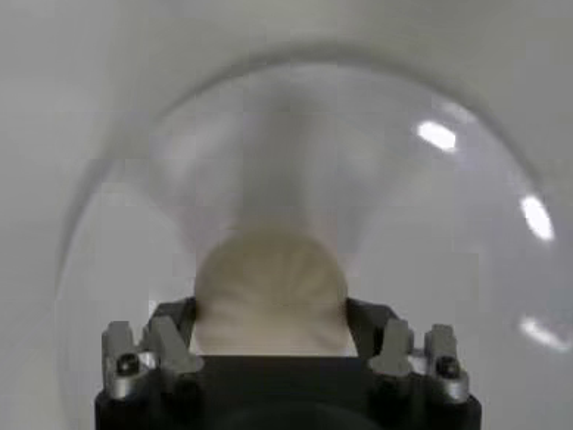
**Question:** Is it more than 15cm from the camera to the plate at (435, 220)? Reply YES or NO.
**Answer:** YES

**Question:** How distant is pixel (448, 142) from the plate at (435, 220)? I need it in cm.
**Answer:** My estimate is 5.1cm.

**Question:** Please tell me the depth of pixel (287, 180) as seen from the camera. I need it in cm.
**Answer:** Depth: 29.7cm.

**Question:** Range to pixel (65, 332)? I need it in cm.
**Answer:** Maybe 27.3cm.

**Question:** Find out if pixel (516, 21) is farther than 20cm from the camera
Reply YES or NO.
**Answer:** YES

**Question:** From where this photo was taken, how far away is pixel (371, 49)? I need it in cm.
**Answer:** I'd estimate 31.2cm.

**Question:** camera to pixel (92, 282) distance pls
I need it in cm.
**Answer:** Around 27.3cm.

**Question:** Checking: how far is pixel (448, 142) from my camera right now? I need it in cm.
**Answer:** About 30.5cm.

